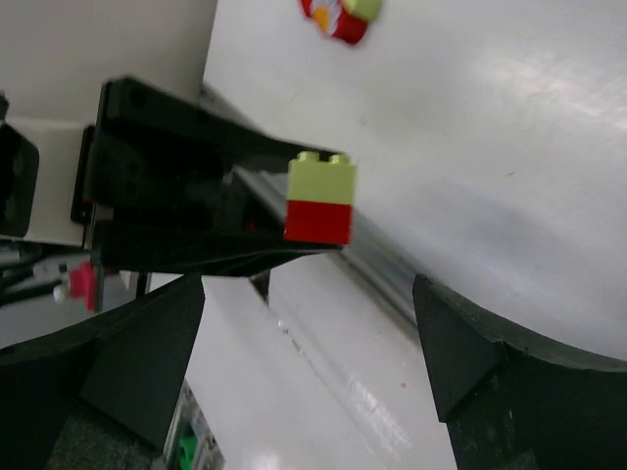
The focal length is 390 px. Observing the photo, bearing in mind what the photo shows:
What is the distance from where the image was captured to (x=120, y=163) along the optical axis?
0.19m

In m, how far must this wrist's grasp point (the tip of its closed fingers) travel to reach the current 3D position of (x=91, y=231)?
0.11

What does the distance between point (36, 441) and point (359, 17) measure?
40.6 centimetres

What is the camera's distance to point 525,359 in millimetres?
69

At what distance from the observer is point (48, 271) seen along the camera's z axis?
4.382 ft

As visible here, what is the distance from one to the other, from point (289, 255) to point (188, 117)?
9.2 centimetres

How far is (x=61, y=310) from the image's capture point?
2411 millimetres

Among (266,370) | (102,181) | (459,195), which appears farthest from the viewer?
(266,370)

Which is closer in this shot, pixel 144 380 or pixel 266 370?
pixel 144 380

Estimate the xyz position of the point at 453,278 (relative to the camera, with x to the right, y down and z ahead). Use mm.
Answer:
(115, 41, 338)

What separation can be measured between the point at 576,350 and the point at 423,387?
311 millimetres

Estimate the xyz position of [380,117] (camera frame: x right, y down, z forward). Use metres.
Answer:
(0.058, -0.115, 0.384)

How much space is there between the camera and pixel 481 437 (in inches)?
3.32

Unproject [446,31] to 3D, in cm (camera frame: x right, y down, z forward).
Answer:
(10.6, -17.1, 32.4)

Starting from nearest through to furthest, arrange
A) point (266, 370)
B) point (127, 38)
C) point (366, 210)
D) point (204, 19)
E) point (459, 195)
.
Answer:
point (459, 195)
point (366, 210)
point (266, 370)
point (127, 38)
point (204, 19)

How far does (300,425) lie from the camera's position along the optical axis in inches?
20.79

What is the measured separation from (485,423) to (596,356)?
0.086ft

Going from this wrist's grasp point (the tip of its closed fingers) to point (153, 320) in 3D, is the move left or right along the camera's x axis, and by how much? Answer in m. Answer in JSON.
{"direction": "left", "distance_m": 0.040}

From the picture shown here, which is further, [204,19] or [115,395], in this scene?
[204,19]

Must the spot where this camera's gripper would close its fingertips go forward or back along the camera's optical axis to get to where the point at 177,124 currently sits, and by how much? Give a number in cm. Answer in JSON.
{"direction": "forward", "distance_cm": 3.9}

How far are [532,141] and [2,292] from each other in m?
1.54

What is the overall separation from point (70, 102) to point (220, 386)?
1.821ft

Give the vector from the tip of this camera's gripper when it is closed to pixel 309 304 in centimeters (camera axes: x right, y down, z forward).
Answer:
(-1.1, 7.2, 34.1)

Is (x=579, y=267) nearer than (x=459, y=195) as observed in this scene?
Yes

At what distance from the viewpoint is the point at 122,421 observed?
3.49 inches

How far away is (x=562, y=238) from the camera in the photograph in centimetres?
27.0

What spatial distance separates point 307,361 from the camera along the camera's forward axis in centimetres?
50.7
